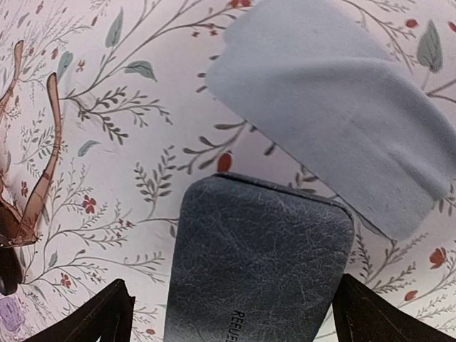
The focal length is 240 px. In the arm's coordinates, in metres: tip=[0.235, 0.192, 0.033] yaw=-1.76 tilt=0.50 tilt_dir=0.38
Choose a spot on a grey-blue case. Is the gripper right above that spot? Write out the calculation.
Grey-blue case: at (261, 251)
Spot straight below the gripper: (232, 294)
Error right in the picture ≈ 0.012 m
Error up in the picture ≈ 0.023 m
Picture right, in the arm's axes = (cos(yaw), sin(yaw)) = (cos(-1.76), sin(-1.76)) = (-0.188, -0.982)
Picture up, in the arm's axes = (-sin(yaw), cos(yaw)) = (0.982, -0.188)
Move = error right × picture right + error up × picture up = 0.012 × (-0.188, -0.982) + 0.023 × (0.982, -0.188) = (0.020, -0.016) m
Goal = tip + move = (0.235, 0.192) + (0.020, -0.016) = (0.255, 0.176) m
Length of the move = √(0.020² + (-0.016)²) = 0.026 m
Lined up (within 0.02 m)? 0.026 ≥ 0.02, so no
